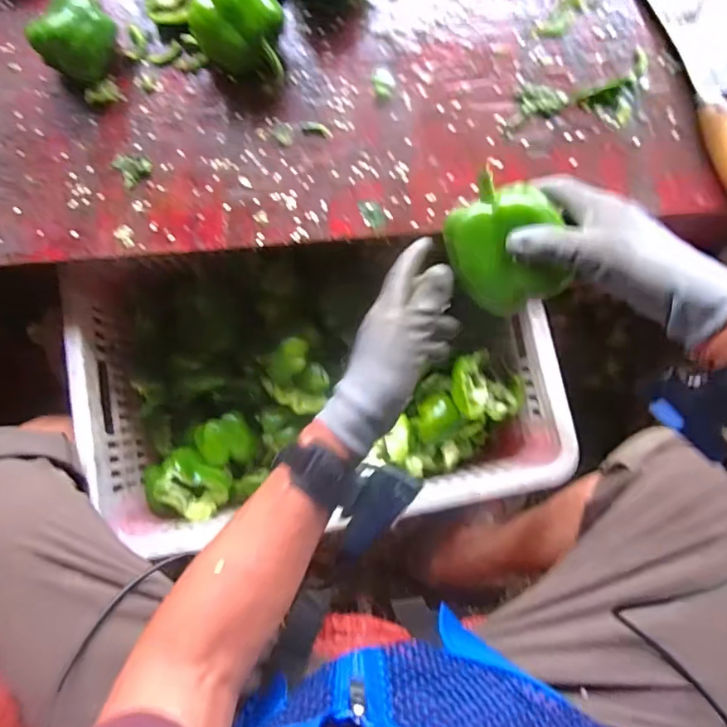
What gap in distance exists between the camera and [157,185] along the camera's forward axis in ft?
1.66

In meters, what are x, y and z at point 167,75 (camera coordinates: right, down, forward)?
(-0.206, -0.301, 0.516)

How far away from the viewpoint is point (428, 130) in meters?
0.52

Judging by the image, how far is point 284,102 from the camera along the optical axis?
51.1cm

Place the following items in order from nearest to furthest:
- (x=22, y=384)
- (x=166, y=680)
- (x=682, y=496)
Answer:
1. (x=166, y=680)
2. (x=682, y=496)
3. (x=22, y=384)

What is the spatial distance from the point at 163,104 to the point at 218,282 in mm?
205

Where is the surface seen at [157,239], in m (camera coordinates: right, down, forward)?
(-0.207, -0.124, 0.497)

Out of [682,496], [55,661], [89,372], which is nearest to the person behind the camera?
[55,661]

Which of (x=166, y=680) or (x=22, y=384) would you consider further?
(x=22, y=384)

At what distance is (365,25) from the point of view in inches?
20.74

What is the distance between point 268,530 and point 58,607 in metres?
0.19

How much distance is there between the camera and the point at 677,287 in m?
0.33

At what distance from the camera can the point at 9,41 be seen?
0.51 meters

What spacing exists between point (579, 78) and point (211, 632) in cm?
58.0

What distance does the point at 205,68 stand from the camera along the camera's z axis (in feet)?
1.73

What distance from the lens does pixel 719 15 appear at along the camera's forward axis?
539mm

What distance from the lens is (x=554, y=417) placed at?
562mm

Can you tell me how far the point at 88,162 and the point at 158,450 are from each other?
366 millimetres

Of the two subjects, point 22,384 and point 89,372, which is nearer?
point 89,372

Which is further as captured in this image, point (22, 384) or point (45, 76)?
point (22, 384)

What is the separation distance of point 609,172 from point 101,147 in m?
0.51

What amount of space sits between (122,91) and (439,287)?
16.04 inches

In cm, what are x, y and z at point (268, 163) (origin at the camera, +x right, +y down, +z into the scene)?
(-9.8, -20.2, 50.7)
